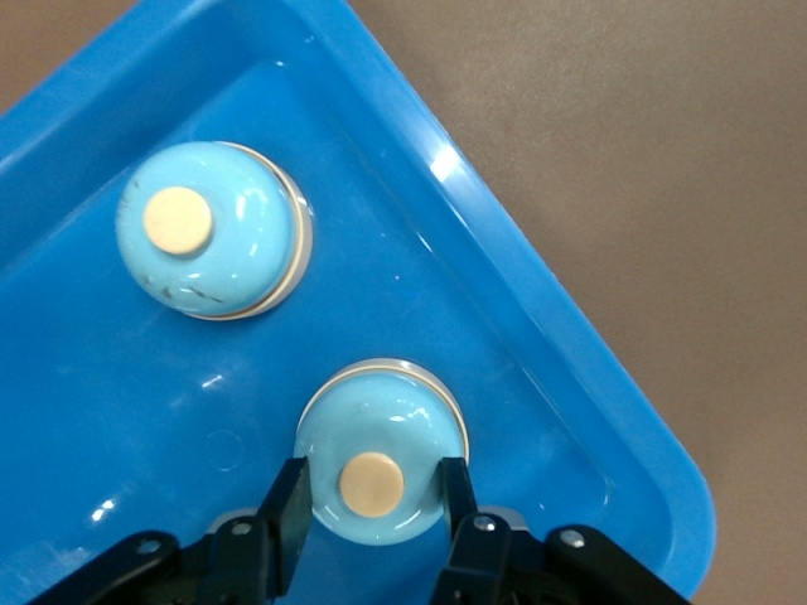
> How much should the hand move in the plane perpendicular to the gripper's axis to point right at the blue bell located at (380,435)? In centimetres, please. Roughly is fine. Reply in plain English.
Shift 0 cm to the right and 2 cm up.
